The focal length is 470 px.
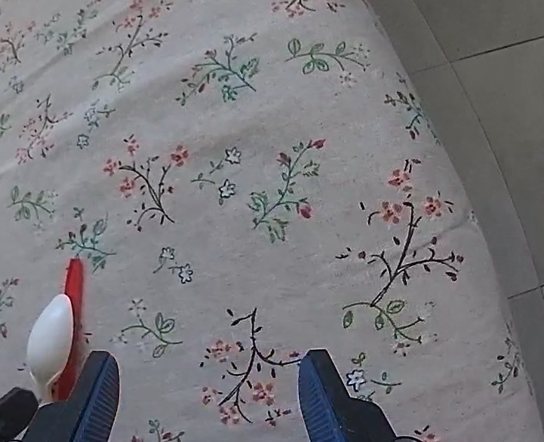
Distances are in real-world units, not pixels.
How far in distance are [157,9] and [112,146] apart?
0.339ft

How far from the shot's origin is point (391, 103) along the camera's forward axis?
0.720 feet

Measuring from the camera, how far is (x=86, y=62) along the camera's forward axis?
29.0 centimetres

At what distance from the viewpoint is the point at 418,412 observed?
180 mm

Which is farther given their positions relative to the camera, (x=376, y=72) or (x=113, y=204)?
(x=113, y=204)

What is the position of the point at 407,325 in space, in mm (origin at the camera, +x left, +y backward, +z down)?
(-59, -190, 44)

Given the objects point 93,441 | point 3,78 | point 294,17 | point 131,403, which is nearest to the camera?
point 93,441

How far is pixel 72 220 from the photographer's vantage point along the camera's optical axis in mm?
256

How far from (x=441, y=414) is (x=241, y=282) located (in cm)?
11.1

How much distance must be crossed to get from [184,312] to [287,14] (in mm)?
173

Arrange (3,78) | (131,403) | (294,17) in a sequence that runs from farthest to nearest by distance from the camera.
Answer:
(3,78) → (294,17) → (131,403)

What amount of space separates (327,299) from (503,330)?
8.2 centimetres

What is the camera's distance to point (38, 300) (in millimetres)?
250

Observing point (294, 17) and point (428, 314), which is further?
point (294, 17)

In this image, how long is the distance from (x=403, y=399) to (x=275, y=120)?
0.146 m

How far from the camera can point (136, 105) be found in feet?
0.854

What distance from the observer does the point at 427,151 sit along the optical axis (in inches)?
8.34

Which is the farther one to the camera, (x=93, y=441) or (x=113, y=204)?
(x=113, y=204)

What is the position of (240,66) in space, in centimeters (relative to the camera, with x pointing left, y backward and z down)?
(1.6, -24.5, -8.5)

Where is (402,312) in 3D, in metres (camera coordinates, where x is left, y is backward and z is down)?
(-0.057, -0.192, 0.039)

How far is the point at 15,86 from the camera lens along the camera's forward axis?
31.0 cm

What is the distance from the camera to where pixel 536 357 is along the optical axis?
440mm

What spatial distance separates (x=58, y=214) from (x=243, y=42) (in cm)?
15.0
